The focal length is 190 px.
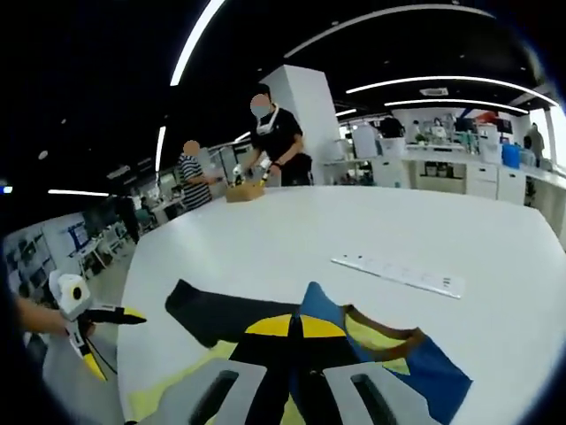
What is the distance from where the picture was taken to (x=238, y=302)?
35.3 centimetres

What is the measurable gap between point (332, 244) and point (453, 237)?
0.332 m

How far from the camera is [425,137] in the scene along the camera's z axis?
11.430ft

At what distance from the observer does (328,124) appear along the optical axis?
2.705 meters

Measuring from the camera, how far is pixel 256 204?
1.091 metres

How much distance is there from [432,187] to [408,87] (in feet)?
11.423

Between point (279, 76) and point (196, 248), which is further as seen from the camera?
point (279, 76)

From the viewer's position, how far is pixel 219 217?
103.7cm

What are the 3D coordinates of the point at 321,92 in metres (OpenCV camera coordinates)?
(0.492, -2.312, 2.546)

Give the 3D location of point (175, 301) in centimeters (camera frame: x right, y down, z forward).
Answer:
(-28.2, 17.6, 36.5)

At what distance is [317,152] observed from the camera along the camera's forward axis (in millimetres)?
2609

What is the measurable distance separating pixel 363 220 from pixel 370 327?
1.313 ft

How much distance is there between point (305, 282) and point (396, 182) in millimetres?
2031

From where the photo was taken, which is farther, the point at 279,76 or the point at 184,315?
the point at 279,76

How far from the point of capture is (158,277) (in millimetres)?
518

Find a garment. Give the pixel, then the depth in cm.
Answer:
[389,354], 17.7 cm

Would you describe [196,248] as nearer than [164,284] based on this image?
No

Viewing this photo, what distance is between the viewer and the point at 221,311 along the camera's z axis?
1.098ft
